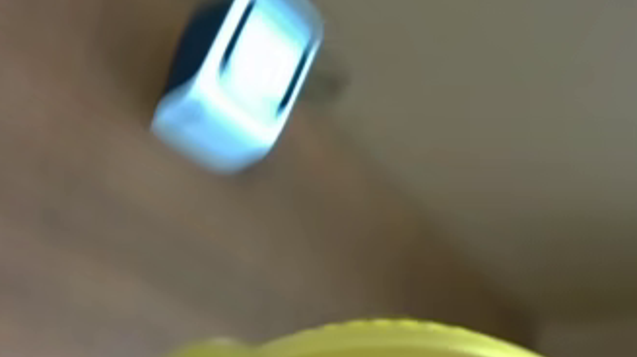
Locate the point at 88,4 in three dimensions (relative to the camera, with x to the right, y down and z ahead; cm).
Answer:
(-16.5, -12.6, 47.8)

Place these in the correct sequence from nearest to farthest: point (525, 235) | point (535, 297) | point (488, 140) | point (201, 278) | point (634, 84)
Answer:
point (201, 278)
point (634, 84)
point (488, 140)
point (525, 235)
point (535, 297)

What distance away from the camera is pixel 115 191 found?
460 mm

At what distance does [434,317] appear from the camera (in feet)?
2.553

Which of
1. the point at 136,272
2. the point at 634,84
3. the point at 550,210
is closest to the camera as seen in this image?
the point at 136,272

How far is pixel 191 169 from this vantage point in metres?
0.519

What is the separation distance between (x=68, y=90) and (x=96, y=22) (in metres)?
0.062

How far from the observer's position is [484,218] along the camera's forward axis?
2.630ft

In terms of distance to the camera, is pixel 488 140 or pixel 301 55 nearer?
pixel 301 55

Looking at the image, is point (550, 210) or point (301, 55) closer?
point (301, 55)

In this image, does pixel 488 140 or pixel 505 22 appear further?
pixel 488 140

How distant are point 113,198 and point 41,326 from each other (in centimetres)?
9.9

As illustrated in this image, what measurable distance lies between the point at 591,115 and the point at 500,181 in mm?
152

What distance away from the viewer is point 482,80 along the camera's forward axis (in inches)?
23.41

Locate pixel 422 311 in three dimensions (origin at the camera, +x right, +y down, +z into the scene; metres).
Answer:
(0.128, 0.163, 0.759)

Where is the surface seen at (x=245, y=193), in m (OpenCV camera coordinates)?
(-0.062, 0.013, 0.564)

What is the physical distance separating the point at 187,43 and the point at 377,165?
0.306m

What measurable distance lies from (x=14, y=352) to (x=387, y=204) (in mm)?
453

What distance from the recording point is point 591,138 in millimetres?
636

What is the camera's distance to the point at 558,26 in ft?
1.714

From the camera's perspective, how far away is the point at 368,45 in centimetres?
58.4

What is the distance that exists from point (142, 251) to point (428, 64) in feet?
1.003

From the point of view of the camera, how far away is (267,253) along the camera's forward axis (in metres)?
0.567
